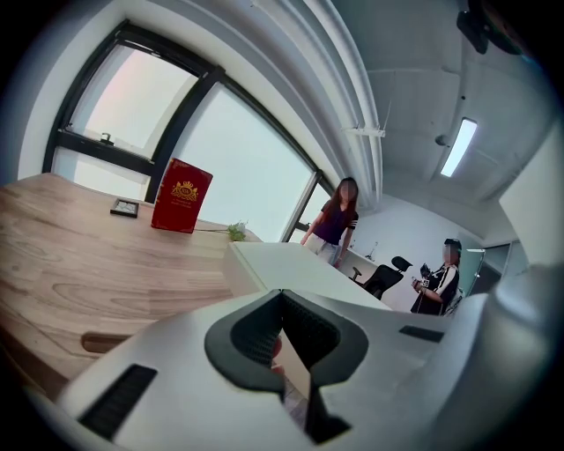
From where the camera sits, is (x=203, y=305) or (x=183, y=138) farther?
(x=183, y=138)

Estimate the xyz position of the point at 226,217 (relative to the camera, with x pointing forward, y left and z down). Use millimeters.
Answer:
(1268, 545, -88)

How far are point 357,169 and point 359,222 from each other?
159.9cm

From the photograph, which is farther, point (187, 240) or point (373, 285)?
point (373, 285)

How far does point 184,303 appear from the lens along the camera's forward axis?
0.23 meters

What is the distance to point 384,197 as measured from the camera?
261.8cm

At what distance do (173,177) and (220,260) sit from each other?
0.35 meters

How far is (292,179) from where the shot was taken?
1639 mm

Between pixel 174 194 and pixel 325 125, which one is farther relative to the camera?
pixel 325 125

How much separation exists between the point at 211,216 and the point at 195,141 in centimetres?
65.6

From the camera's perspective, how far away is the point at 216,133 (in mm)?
876

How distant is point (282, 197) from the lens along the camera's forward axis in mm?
1670

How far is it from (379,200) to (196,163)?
111.60 inches

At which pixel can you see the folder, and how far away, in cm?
(182, 198), 44.2 cm

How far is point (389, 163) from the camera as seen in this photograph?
2454mm

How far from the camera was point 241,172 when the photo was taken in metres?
1.18

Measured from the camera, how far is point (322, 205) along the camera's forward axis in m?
2.37

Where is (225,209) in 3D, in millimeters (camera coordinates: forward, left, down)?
(1227, 538, -163)
